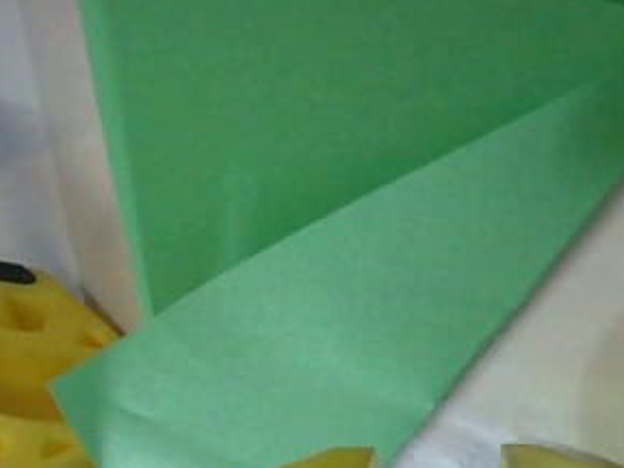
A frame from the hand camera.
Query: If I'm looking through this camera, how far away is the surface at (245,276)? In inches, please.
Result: The camera is 4.7in from the surface at (245,276).
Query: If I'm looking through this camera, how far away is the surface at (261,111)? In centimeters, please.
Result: Its depth is about 10.5cm.
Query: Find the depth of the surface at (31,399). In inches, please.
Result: The depth is 7.4in.
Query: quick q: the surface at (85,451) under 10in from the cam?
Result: yes
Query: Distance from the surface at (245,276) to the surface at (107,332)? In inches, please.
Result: Approximately 3.1in.
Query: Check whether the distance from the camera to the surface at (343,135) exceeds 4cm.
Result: yes
